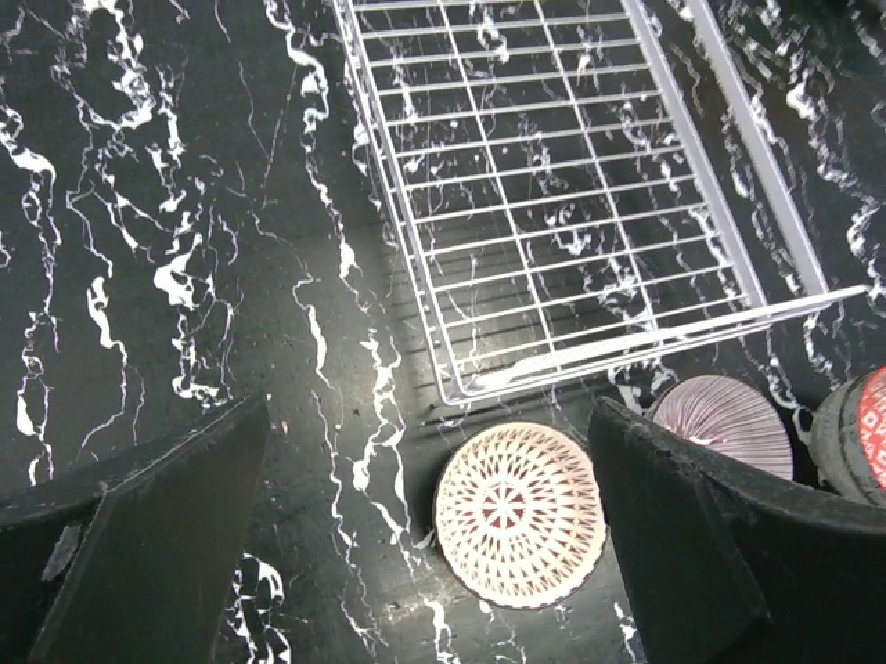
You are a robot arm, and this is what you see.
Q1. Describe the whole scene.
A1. A white wire rack lies across the upper part of a black, white-veined surface. Below it are a round cream object with a brown triangular pattern and a round purple striped one, with a red and grey object at the right edge. Two dark gripper fingers reach in from the lower corners.

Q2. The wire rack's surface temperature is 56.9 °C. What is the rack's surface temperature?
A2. The rack's surface temperature is 56.9 °C.

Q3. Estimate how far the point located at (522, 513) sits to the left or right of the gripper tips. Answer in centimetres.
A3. Right by 6.5 centimeters.

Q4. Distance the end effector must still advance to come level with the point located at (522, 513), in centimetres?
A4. 6.9 centimeters.

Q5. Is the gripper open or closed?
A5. It is open.

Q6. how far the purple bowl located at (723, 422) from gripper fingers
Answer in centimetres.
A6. 34.5 centimeters.

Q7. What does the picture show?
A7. A white wire rack and a few round patterned objects sit on a black surface with white marble-like veins, seen between two dark gripper fingers.

